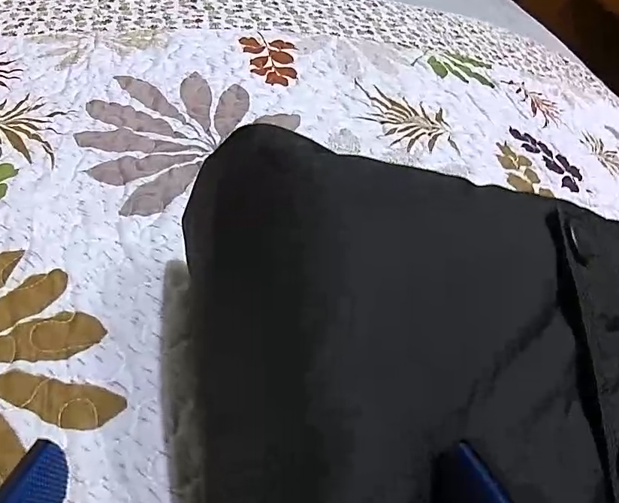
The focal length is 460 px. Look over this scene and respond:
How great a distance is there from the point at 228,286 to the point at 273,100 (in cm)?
27.6

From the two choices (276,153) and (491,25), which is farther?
(491,25)

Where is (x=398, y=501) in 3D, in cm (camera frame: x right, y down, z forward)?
(2.2, 5.7, 9.6)

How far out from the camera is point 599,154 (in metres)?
0.468

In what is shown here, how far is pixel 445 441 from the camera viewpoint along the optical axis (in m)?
0.109

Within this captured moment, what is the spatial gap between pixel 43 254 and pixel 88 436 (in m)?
0.106

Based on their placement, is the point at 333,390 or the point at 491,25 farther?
the point at 491,25

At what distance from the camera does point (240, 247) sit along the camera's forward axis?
13.3 cm

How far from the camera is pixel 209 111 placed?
34.0cm

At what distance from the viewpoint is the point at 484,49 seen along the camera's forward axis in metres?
0.581

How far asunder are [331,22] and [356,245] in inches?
19.05

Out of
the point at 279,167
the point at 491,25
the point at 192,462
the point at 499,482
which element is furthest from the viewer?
the point at 491,25

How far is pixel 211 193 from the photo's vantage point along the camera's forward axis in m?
0.149

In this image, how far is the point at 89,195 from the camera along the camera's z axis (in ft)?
0.832

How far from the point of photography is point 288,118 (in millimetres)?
352

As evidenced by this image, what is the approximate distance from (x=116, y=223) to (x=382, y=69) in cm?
32.7

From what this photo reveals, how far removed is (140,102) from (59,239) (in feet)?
0.510

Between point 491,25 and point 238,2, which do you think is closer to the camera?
point 238,2

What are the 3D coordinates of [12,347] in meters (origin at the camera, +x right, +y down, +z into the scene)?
(-0.133, 0.040, 0.174)

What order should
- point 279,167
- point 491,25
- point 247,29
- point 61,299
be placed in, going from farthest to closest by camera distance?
point 491,25, point 247,29, point 61,299, point 279,167

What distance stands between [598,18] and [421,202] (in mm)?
2192

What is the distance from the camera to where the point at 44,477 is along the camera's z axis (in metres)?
0.087

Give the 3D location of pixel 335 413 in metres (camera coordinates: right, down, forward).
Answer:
(0.007, 0.038, 0.104)
